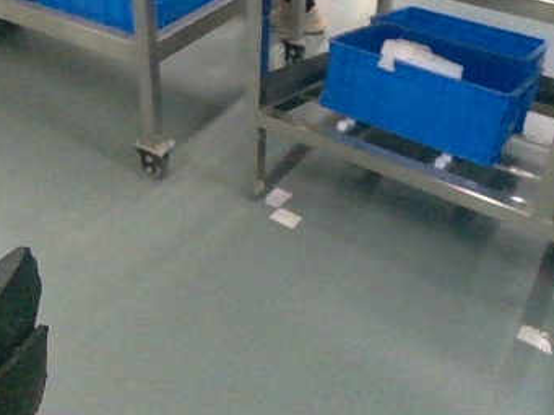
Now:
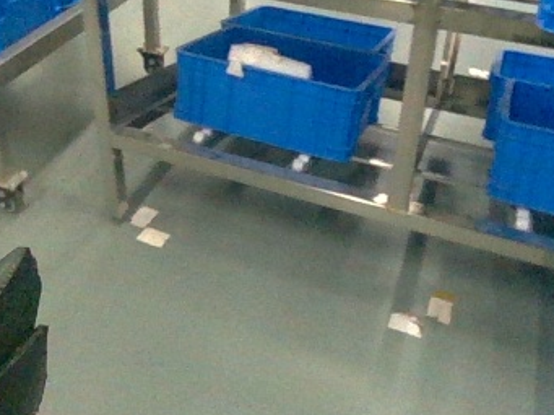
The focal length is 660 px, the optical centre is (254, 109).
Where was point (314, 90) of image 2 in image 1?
[465, 91]
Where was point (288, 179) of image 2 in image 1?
[427, 175]
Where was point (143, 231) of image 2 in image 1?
[276, 211]
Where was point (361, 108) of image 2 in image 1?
[511, 115]
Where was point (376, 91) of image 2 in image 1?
[526, 101]
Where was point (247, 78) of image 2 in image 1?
[398, 73]
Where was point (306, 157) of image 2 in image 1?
[449, 156]
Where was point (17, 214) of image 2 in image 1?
[160, 179]
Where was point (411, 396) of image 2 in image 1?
[537, 409]
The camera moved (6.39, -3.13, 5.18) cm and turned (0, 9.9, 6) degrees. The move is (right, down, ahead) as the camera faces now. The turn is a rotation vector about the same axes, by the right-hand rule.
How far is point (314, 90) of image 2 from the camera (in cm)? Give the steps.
Same point in image 1: (465, 91)
Lens distortion: small
Without the rotation = (465, 91) rotated by (0, -9.9, -6) degrees = (342, 76)
Disparity in x = 342 - 314 = 28 px
Pixels from centre = 342 - 254 = 88 px
Depth = (focal length * move right - pixels from centre * move ahead) / disparity = (660 * 6.39 - 88 * 5.18) / 28 = (4217.4 - 455.84) / 28 = 3761.56 / 28 = 134.3 cm
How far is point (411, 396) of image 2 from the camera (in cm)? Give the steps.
Same point in image 1: (537, 409)
Lens distortion: small
Without the rotation = (537, 409) rotated by (0, -9.9, -6) degrees = (438, 368)
Disparity in y = 368 - 396 = -28 px
Pixels from centre = 368 - 109 = 259 px
Depth = (focal length * move down - pixels from centre * move ahead) / disparity = (660 * (-3.13) - 259 * 5.18) / (-28) = (-2065.8 - 1341.62) / (-28) = -3407.42 / (-28) = 121.7 cm
